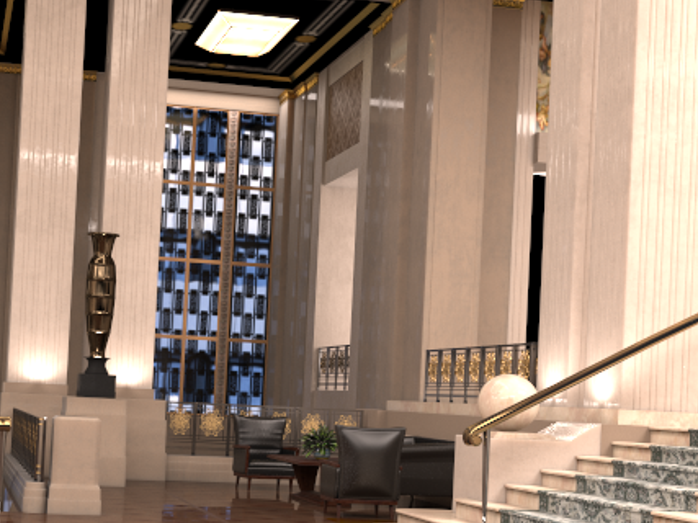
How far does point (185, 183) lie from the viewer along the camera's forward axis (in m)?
25.0

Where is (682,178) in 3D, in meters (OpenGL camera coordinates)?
(2.74, 0.67, -12.16)

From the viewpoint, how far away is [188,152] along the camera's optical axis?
82.4ft

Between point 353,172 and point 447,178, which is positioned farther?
point 353,172

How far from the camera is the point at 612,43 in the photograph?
496 inches

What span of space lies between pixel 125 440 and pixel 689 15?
7329mm

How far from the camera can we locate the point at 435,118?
699 inches

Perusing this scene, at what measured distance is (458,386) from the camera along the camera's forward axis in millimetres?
16097

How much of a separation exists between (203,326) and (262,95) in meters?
4.18

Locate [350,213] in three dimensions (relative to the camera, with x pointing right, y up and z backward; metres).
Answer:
(0.02, 0.76, -23.10)

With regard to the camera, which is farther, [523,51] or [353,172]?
[353,172]

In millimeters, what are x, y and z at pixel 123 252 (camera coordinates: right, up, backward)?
(-2725, 108, -17302)

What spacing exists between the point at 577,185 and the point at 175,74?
12512 mm

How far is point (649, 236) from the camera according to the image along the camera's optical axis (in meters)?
12.0

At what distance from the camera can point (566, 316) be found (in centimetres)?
1302

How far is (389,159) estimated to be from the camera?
18838 mm

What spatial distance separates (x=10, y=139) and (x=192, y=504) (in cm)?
1176

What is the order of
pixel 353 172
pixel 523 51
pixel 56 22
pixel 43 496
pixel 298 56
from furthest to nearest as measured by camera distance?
pixel 298 56 → pixel 353 172 → pixel 523 51 → pixel 56 22 → pixel 43 496

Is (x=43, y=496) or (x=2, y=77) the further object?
(x=2, y=77)

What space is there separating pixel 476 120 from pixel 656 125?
231 inches

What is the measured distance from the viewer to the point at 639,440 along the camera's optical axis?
11841mm

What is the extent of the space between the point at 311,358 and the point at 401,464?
28.8ft

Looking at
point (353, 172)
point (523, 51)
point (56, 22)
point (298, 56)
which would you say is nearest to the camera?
point (56, 22)
